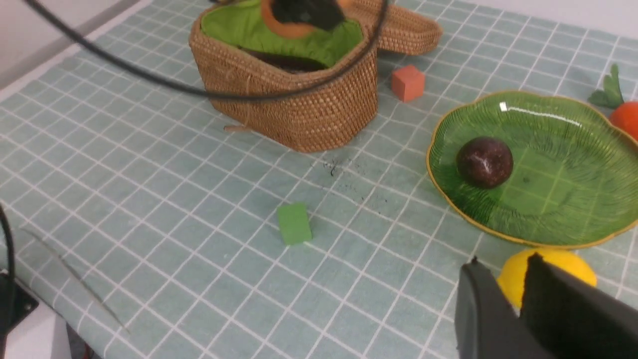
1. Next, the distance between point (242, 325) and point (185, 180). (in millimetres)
241
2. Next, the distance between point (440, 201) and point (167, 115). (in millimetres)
454
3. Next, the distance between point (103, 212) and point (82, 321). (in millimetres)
157
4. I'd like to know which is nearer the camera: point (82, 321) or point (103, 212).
point (82, 321)
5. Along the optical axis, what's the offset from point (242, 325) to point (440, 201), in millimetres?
76
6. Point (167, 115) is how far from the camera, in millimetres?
732
